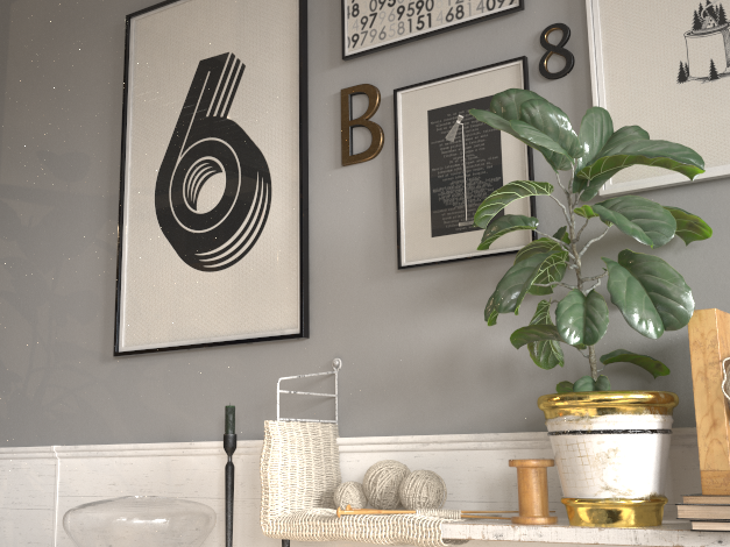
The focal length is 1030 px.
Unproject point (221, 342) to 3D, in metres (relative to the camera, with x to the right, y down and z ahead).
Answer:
(-0.44, 0.21, 3.18)

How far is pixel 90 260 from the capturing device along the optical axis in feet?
12.0

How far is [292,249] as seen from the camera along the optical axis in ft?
10.1

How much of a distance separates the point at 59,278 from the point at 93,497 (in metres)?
0.80

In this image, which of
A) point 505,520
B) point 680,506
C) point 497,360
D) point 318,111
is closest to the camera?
point 680,506

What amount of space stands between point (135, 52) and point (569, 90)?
1687 mm

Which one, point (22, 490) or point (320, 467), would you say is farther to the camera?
point (22, 490)

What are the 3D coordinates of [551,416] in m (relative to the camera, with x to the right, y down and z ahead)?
(0.40, 0.31, 2.25)

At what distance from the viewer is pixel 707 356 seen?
6.96ft

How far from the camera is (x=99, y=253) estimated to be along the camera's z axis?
362cm

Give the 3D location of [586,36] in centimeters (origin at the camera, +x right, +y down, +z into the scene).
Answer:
(57, -61, 266)

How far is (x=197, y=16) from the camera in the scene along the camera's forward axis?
11.4ft

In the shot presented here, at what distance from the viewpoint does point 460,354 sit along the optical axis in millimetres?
2744

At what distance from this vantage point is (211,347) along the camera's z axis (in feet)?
10.6

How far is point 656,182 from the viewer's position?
2.47 metres

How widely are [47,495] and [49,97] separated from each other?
1.49 m

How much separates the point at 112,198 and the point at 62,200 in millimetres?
275

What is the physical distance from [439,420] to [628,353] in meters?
0.58

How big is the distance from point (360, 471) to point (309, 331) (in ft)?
1.44

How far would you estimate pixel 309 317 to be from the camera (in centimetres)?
304

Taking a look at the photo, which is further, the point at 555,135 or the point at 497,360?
the point at 497,360

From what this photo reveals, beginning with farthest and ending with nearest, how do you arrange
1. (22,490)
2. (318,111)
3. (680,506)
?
(22,490)
(318,111)
(680,506)

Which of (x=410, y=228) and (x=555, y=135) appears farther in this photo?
(x=410, y=228)
